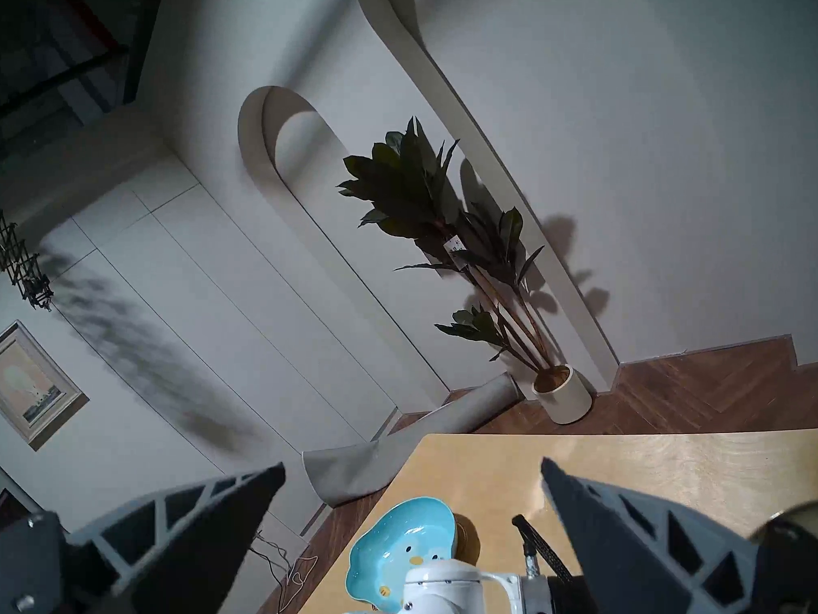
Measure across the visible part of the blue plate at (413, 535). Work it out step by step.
Real size ~ 23.0 cm
Opposite edges: (355, 598), (446, 505)
Size in pixels = sqrt((446 - 355)**2 + (598 - 505)**2) = 130 px
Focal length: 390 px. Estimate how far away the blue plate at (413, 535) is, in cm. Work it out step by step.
Distance = focal length * real size / size in pixels = 390 * 23.0 / 130 = 69.0 cm
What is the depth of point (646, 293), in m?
1.621
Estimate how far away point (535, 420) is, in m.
2.022
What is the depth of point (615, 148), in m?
1.308
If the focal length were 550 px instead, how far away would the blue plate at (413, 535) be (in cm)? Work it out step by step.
Distance = focal length * real size / size in pixels = 550 * 23.0 / 130 = 97.3 cm
